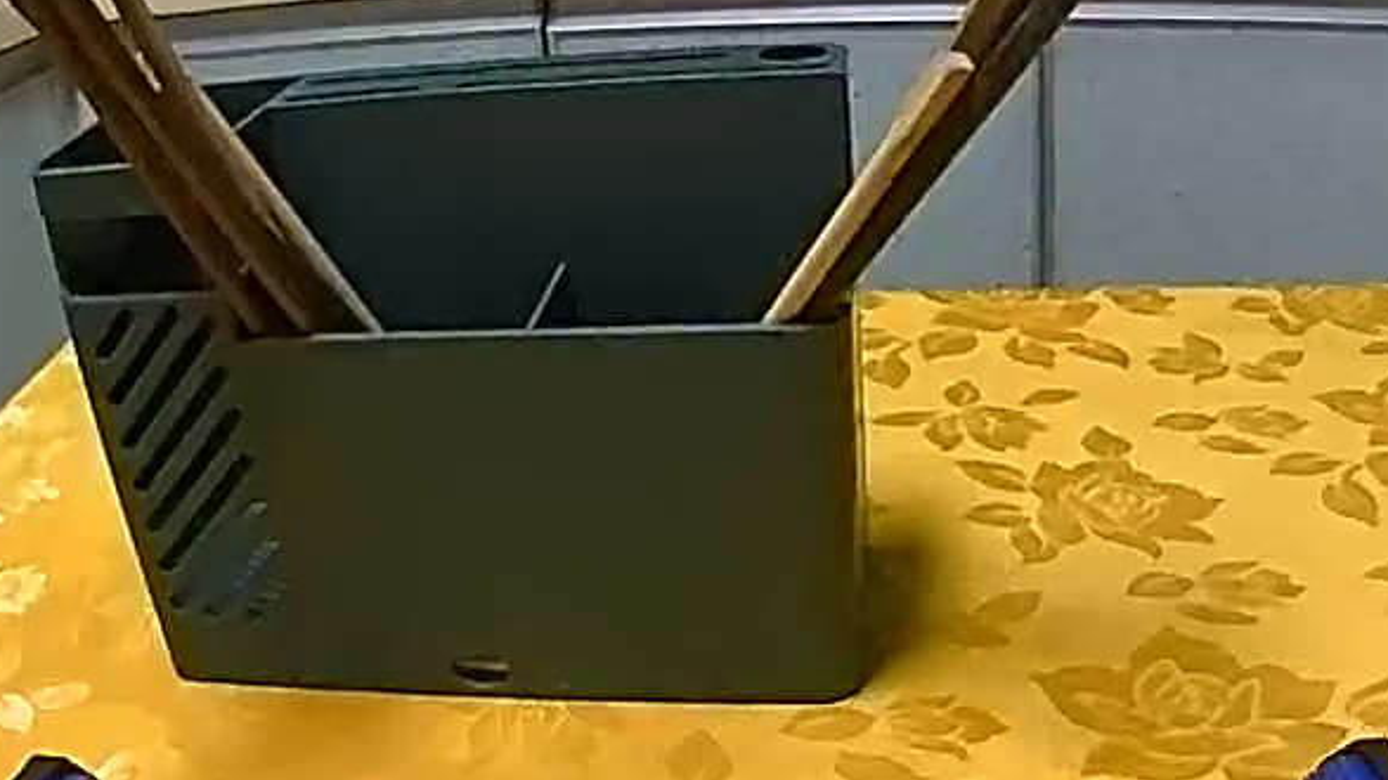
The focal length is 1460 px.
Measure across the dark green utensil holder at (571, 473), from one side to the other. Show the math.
Physical size: about 17.1 cm
Edge pixels: (439, 69), (464, 691)
Size in the image = sqrt((464 - 439)^2 + (691 - 69)^2) = 623 px
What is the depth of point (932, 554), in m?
0.45
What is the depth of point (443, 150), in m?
0.37
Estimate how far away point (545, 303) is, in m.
0.36
